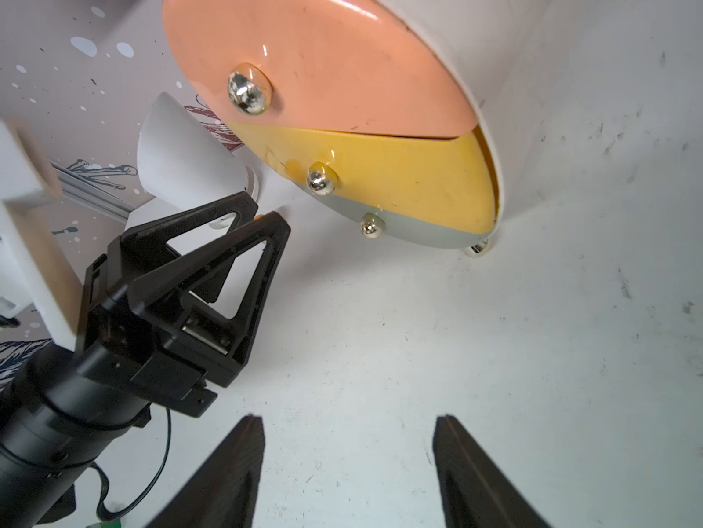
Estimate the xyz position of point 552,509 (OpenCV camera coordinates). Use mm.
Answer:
(133, 152, 201)

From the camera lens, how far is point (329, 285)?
355 mm

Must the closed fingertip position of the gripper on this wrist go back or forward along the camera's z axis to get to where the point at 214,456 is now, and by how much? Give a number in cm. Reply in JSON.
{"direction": "back", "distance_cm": 1.9}

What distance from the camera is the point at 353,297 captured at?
33.3 centimetres

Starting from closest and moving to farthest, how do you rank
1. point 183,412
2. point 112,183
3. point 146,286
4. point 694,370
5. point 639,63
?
point 146,286 < point 183,412 < point 694,370 < point 639,63 < point 112,183

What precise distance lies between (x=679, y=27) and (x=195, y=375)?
0.447 m

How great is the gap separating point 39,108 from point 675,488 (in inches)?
37.96

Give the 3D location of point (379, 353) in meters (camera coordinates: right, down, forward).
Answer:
(0.028, 0.083, 0.296)

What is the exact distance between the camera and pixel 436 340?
0.897 ft

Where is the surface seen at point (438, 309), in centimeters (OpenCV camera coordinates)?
(8.2, 4.0, 28.2)

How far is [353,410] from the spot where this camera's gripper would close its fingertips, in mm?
212

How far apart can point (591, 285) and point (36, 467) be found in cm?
35.3

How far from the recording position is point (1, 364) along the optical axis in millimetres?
562

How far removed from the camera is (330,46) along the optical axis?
0.112 meters

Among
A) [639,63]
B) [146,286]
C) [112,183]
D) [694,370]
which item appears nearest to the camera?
[146,286]

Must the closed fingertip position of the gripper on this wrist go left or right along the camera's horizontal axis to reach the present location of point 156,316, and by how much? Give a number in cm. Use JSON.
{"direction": "left", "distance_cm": 8.2}

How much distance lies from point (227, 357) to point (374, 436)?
18.0 cm

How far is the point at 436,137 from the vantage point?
0.419 ft

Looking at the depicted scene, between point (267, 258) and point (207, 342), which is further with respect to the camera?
point (267, 258)

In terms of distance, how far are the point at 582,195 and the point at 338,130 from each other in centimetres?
22.3

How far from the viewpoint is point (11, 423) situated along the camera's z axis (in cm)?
13.5

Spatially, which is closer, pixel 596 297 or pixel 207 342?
pixel 207 342

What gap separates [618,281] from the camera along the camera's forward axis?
223 mm

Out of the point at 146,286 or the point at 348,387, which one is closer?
the point at 146,286

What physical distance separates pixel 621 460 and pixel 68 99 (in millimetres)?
884

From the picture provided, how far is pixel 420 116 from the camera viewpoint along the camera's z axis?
0.398 feet

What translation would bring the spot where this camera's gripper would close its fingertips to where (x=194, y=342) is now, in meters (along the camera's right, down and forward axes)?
(-0.072, -0.016, 0.042)
